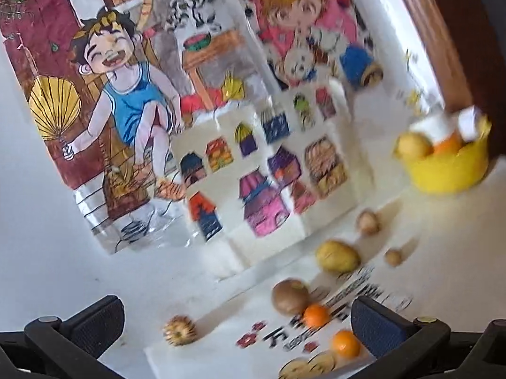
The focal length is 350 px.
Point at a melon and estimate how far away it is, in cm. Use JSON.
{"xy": [180, 330], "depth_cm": 52.7}
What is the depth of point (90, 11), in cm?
47.0
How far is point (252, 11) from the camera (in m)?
0.558
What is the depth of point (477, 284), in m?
0.360
